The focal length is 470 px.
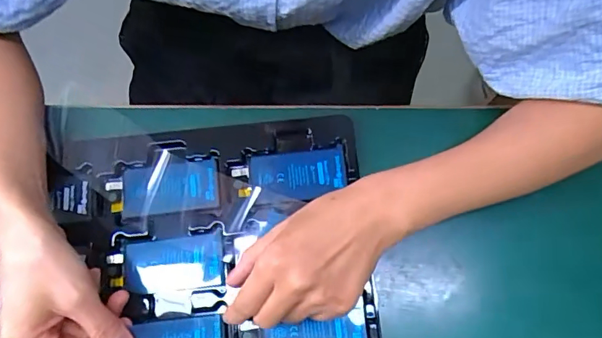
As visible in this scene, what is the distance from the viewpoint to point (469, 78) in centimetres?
107.9

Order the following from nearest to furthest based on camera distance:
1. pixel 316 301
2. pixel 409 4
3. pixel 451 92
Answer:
pixel 316 301 < pixel 409 4 < pixel 451 92

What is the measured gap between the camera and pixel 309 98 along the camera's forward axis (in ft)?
1.703

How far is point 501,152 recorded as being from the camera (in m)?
0.368

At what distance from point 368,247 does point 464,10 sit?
0.644ft

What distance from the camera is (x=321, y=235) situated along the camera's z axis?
32.4 centimetres

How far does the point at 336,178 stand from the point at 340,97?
14.4 cm

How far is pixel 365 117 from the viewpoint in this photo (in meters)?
0.413

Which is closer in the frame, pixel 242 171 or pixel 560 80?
pixel 560 80

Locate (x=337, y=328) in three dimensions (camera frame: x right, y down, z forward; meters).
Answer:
(0.028, 0.124, 0.363)

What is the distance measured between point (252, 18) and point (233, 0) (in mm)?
30

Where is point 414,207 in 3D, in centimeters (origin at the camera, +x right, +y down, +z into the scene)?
(8.4, 2.9, 34.4)

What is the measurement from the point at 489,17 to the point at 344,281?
212mm

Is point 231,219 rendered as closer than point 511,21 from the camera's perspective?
No

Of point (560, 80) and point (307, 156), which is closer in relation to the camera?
point (560, 80)

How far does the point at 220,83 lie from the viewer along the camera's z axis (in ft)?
1.743

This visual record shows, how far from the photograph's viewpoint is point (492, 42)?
34.7 centimetres

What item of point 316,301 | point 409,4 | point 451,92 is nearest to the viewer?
point 316,301

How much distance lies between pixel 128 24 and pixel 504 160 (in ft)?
1.540

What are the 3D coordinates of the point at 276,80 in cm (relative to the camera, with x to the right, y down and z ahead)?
(-2.8, -10.0, 52.7)

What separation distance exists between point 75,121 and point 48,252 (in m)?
0.125

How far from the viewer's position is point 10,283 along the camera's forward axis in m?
0.308

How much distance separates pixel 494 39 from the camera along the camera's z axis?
0.343 meters
